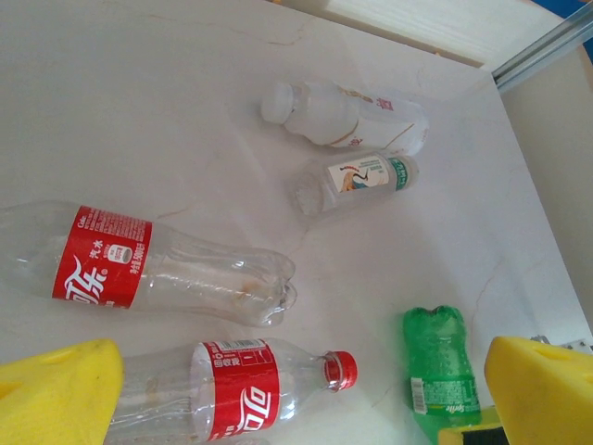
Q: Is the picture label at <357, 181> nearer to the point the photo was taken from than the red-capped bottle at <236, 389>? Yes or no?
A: no
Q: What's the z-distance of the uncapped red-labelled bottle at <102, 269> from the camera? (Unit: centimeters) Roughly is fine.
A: I'd estimate 22 cm.
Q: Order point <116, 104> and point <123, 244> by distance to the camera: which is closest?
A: Point <123, 244> is the nearer one.
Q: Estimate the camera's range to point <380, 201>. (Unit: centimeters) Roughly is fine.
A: It's 44 cm away.
